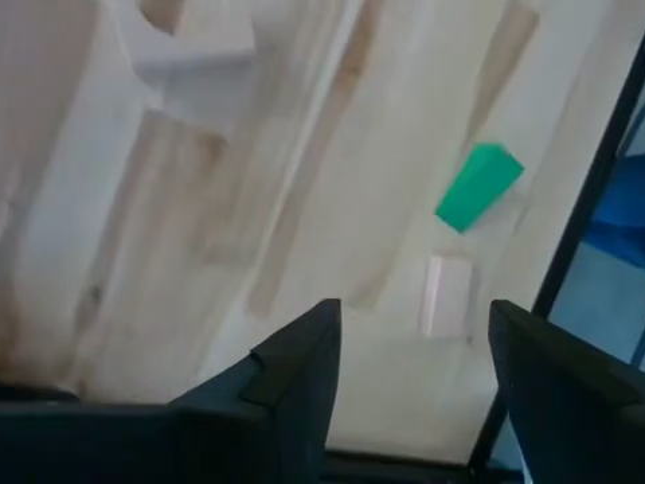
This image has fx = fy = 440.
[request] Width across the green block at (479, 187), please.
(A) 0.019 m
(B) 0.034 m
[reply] B
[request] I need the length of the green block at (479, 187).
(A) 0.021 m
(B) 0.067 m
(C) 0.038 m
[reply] B
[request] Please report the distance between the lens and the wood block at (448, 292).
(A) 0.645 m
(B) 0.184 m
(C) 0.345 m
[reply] C
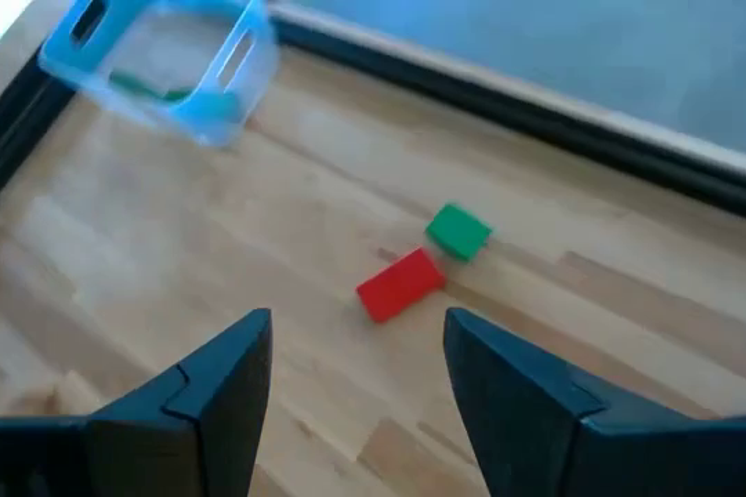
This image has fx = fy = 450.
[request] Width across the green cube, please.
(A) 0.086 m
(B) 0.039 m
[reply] B
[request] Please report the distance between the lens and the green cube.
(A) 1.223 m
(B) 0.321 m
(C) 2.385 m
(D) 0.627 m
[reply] B
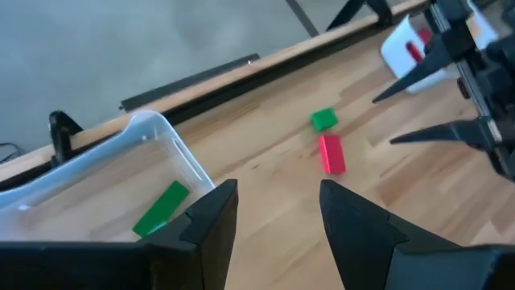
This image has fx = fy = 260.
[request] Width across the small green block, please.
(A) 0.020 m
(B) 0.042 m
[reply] B
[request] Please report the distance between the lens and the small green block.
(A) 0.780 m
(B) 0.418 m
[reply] B
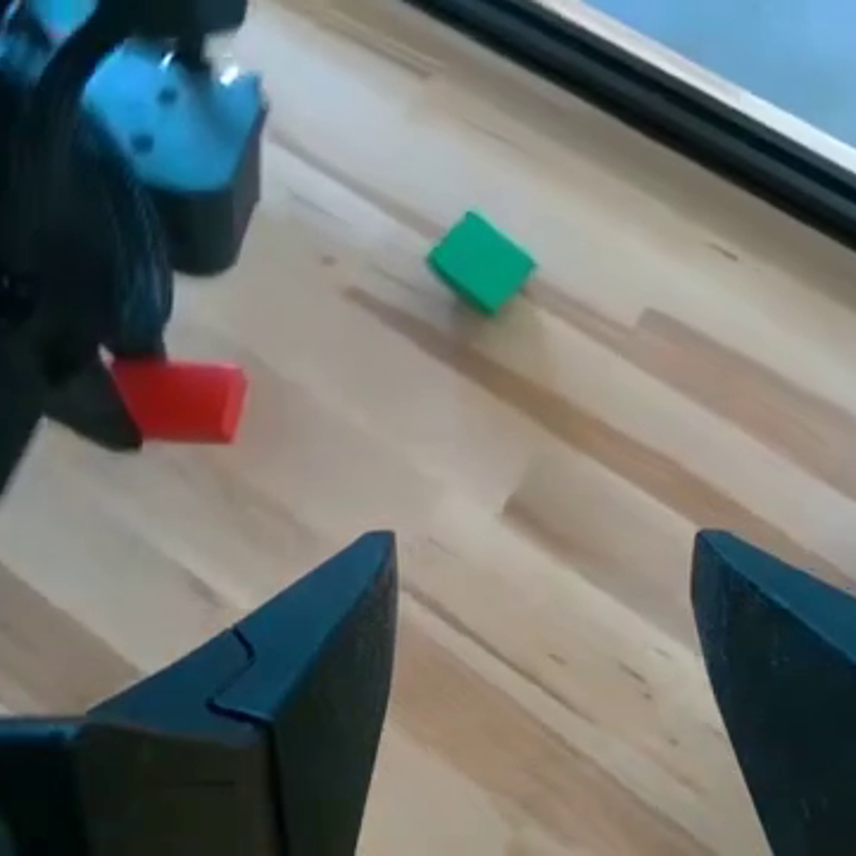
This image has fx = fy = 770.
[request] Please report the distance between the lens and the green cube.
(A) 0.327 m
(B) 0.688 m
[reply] A
